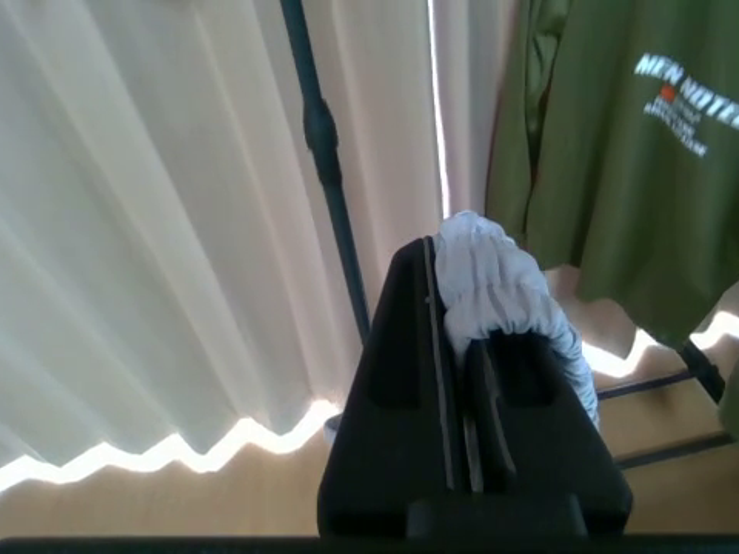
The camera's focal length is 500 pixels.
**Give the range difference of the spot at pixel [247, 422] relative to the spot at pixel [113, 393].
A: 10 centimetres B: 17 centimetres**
B

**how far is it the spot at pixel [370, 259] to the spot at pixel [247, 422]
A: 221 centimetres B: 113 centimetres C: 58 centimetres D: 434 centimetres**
C

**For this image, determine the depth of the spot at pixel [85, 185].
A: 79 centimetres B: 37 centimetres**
A

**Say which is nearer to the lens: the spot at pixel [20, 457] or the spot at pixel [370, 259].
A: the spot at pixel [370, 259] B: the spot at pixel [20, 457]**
A

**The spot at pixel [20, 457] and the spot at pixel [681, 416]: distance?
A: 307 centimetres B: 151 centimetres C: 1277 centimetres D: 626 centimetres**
B

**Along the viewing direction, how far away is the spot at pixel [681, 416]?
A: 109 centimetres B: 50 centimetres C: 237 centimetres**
A

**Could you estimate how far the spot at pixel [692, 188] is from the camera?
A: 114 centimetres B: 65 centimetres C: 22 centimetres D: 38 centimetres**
B

